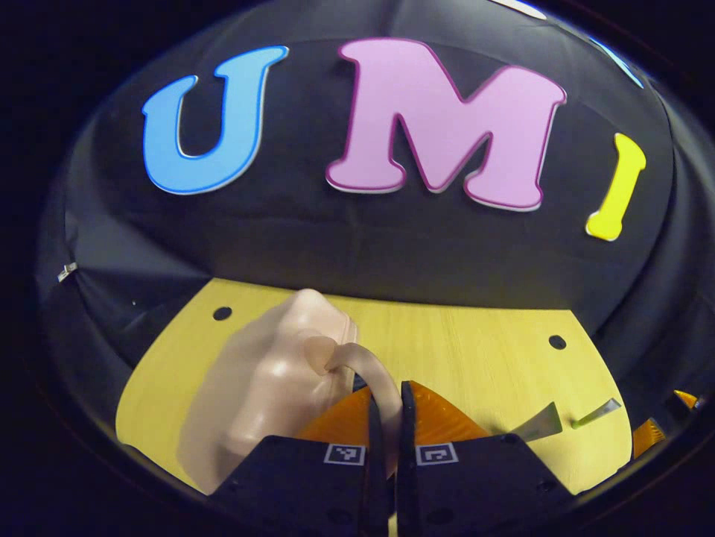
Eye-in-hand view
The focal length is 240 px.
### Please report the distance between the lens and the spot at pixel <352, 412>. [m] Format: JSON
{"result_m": 0.096}

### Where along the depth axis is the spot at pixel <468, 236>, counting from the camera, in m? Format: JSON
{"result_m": 0.382}

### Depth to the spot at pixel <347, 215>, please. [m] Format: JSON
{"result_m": 0.392}

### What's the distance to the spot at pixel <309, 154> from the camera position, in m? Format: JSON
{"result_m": 0.310}

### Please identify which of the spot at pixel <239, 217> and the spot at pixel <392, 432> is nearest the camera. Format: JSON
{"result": "spot at pixel <392, 432>"}

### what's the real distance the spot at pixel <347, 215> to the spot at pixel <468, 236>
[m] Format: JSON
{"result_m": 0.216}

